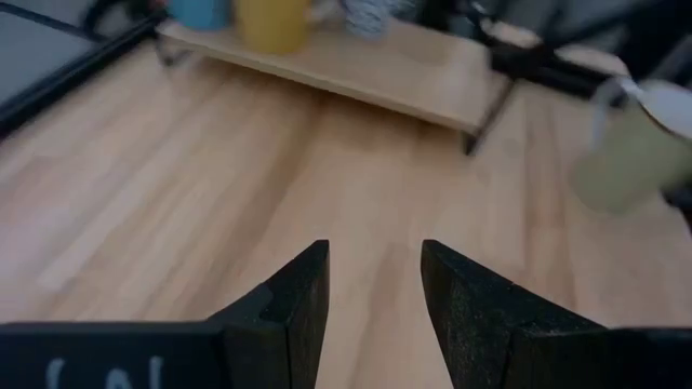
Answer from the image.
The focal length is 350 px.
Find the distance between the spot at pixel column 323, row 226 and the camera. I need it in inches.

13.2 inches from the camera.

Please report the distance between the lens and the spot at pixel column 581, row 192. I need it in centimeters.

Somewhere near 41.3 centimeters.

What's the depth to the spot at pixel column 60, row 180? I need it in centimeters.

About 32.1 centimeters.

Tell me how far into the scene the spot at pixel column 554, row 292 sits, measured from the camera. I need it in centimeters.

Close to 33.0 centimeters.

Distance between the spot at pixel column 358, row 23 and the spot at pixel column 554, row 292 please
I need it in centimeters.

approx 38.9 centimeters

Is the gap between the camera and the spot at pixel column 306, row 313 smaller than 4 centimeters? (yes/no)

no

